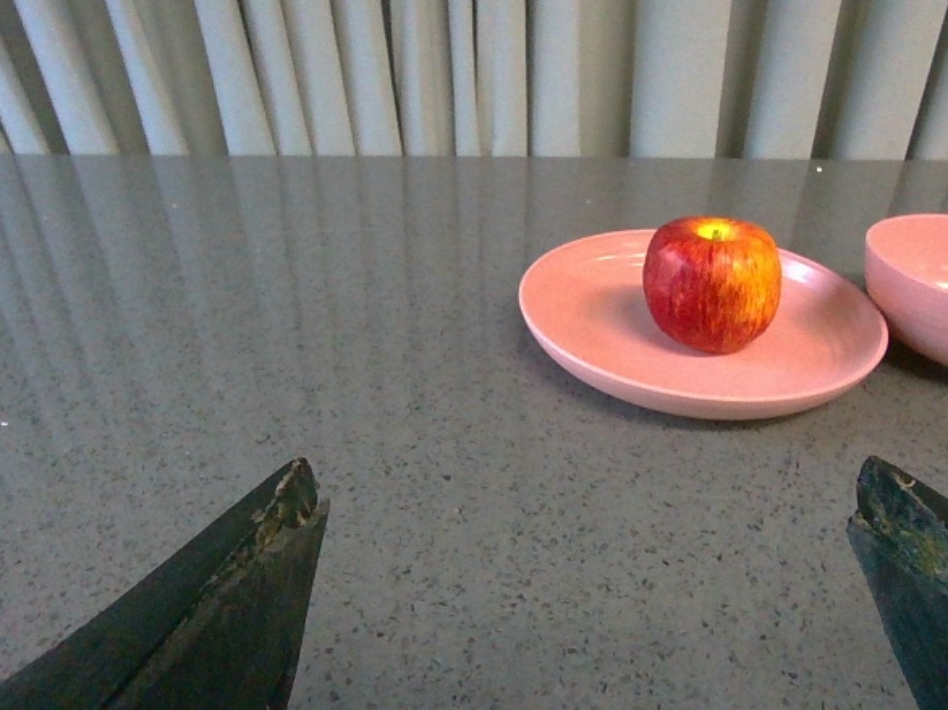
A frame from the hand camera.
Is the apple still farther away than 97 mm along the line the tool tip is pointing?
yes
What is the distance between the camera and the plate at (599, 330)? Tell me briefly.
366 mm from the camera.
If I wanted my jaws lined up with the plate, how far would I slide sideways? Tell me briefly.
Something like 38 mm to the right.
side-to-side offset of the apple from fingertips
Tell me briefly.
Approximately 85 mm to the right.
